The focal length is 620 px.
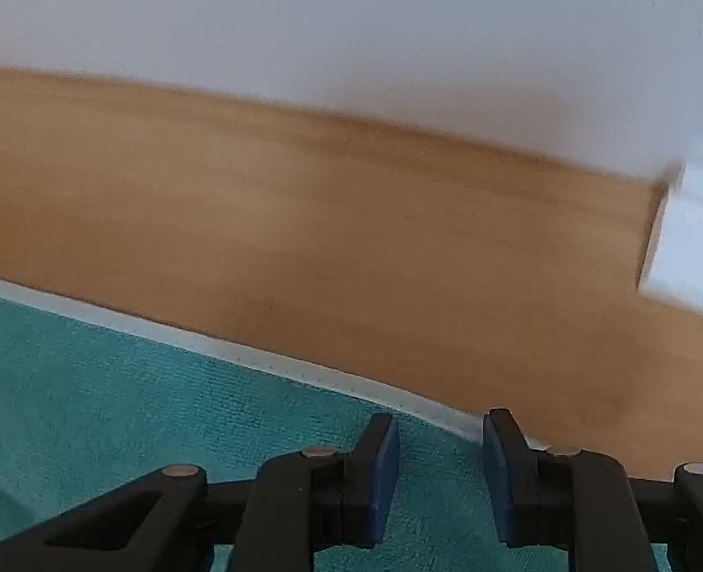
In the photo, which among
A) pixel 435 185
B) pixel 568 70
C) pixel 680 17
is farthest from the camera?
pixel 435 185

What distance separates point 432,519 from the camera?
0.157 meters

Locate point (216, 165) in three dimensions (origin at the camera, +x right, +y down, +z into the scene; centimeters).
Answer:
(-4.6, -4.0, 20.6)

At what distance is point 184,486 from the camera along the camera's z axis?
0.292 feet

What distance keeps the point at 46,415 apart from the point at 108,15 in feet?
0.450

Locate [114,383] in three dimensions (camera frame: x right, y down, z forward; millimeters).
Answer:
(-72, 29, 178)

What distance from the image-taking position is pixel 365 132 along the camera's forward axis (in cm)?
20.5

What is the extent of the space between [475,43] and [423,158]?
0.045m

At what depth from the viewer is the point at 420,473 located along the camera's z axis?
6.31 inches

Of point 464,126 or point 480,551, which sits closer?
point 480,551

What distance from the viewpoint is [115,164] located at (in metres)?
0.210

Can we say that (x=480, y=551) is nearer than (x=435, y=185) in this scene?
Yes

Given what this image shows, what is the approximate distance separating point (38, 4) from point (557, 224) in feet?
0.680

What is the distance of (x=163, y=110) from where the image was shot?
218mm

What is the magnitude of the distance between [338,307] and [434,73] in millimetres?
77

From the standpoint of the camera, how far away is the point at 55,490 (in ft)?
0.544

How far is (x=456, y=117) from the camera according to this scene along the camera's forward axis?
196 millimetres

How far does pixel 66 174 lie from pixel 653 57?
7.86 inches

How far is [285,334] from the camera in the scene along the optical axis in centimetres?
18.1

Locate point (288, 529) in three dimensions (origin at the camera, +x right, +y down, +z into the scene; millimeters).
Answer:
(-9, 31, 76)

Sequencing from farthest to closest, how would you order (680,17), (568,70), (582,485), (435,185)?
(435,185), (568,70), (680,17), (582,485)

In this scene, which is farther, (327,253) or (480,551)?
(327,253)

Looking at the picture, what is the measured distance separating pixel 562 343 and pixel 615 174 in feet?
0.205
